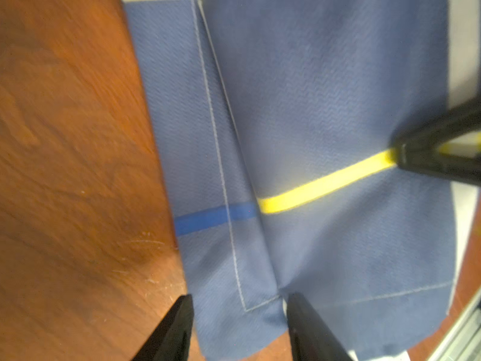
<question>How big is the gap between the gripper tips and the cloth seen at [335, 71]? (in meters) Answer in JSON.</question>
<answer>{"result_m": 0.099}</answer>
